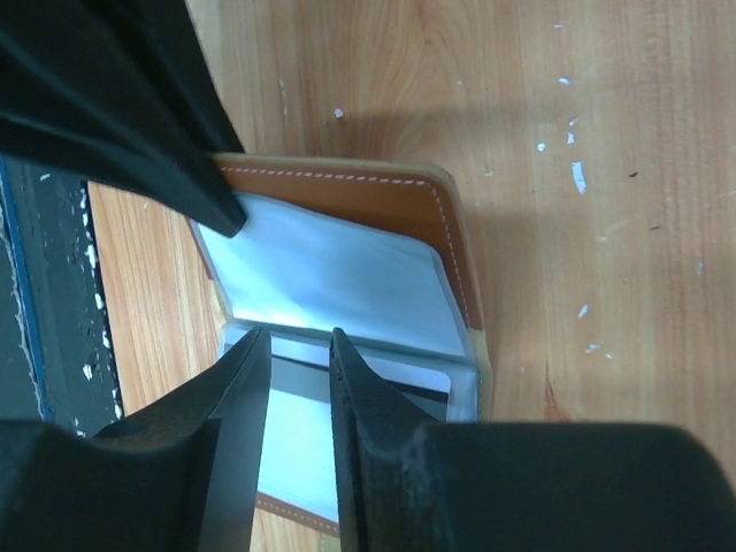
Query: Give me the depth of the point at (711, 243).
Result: It's about 13.5 cm away.
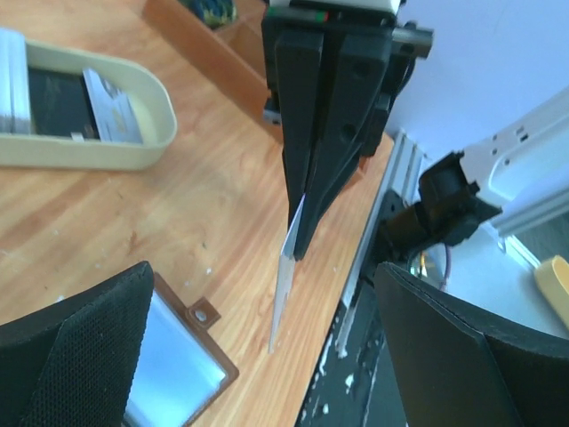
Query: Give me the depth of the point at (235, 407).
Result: It's about 30.2 cm away.
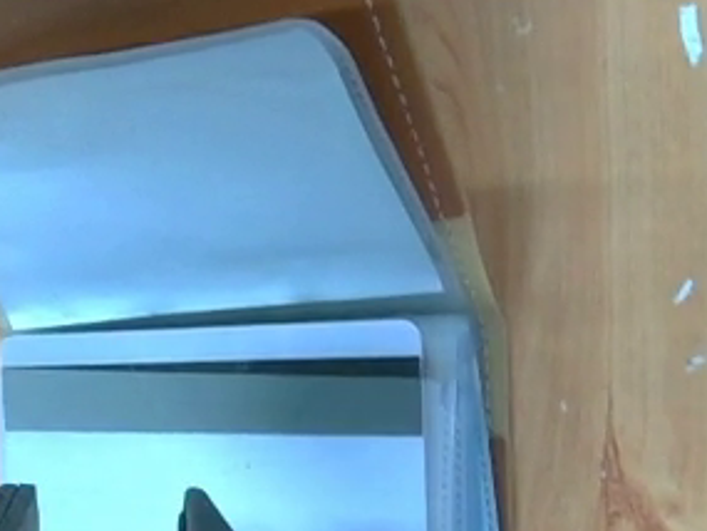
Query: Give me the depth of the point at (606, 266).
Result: It's about 17.9 cm away.
